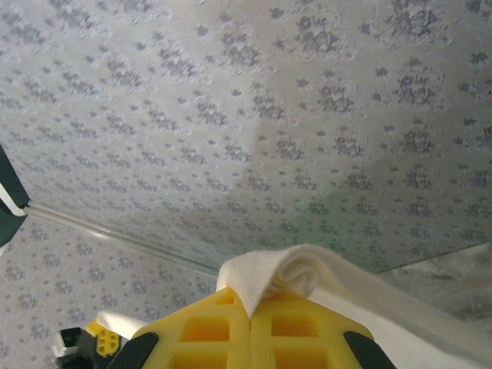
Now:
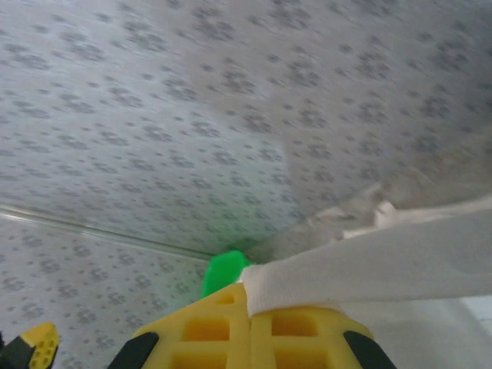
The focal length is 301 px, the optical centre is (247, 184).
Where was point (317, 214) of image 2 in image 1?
[404, 267]
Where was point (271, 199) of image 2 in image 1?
[357, 247]
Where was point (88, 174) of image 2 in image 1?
[185, 211]
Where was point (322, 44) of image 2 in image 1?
[442, 117]
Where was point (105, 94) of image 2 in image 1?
[219, 149]
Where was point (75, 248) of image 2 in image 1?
[160, 273]
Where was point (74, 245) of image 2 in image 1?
[159, 270]
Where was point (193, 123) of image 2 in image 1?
[294, 177]
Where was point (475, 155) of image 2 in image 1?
out of view
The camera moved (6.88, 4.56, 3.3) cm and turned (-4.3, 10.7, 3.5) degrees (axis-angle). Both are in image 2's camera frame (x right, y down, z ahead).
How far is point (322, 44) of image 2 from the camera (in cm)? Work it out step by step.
Match in image 1: (442, 117)
Lens distortion: small
Corrected for the turn = (442, 117) rotated by (4.3, -10.7, -3.5) degrees = (368, 91)
Shift in y = 91 - 44 = 47 px
Pixels from centre = 91 - 184 = -93 px
Depth = (focal length * move down - pixels from centre * move ahead) / shift = (301 * 4.56 - (-93) * 3.3) / 47 = (1372.56 - (-306.9)) / 47 = 1679.46 / 47 = 35.7 cm
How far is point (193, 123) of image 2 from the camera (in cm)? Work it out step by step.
Match in image 1: (294, 177)
Lens distortion: small
Corrected for the turn = (294, 177) rotated by (4.3, -10.7, -3.5) degrees = (236, 153)
Shift in x = 236 - 193 = 43 px
Pixels from centre = 236 - 247 = -11 px
Depth = (focal length * move right - pixels from centre * move ahead) / shift = (301 * 6.88 - (-11) * 3.3) / 43 = (2070.88 - (-36.3)) / 43 = 2107.18 / 43 = 49.0 cm
